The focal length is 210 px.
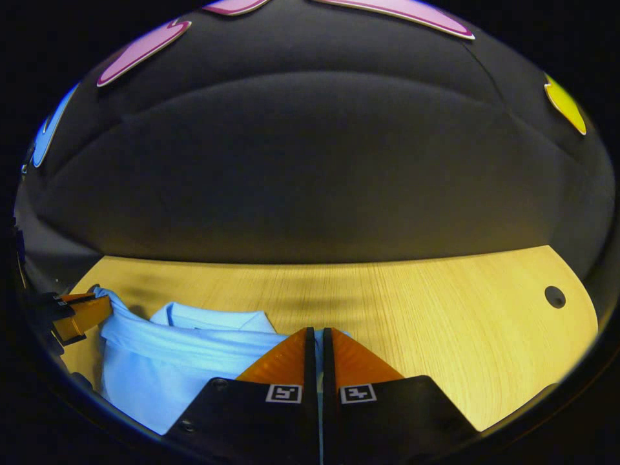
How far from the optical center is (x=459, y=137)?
13.5 cm

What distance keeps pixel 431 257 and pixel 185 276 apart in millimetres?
402

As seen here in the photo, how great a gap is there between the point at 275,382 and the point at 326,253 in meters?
0.215

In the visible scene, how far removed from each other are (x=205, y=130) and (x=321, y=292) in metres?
0.244

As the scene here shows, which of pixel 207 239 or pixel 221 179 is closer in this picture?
pixel 221 179

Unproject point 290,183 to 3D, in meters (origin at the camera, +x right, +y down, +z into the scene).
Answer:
(-0.018, -0.053, 0.190)

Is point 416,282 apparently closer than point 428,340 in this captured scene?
No

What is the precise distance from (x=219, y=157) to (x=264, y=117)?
0.196ft

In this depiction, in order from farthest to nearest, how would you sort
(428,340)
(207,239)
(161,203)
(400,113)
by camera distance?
(207,239)
(161,203)
(428,340)
(400,113)

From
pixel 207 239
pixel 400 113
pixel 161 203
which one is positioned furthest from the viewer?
pixel 207 239

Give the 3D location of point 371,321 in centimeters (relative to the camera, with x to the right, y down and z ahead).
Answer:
(6.9, 11.6, 20.8)

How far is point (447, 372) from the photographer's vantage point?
5.01 inches

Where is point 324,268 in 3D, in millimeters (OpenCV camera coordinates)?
(21, 58, 291)

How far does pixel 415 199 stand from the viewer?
0.634 feet

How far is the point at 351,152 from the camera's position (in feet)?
0.525

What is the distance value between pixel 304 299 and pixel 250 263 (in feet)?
0.366

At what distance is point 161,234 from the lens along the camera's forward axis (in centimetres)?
25.8

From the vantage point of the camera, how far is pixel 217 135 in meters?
0.149

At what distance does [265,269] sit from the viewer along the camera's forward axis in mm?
296

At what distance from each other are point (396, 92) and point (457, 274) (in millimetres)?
283

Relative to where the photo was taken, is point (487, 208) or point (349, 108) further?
point (487, 208)

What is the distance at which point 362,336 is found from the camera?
191 mm

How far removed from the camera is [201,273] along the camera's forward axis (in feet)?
0.982
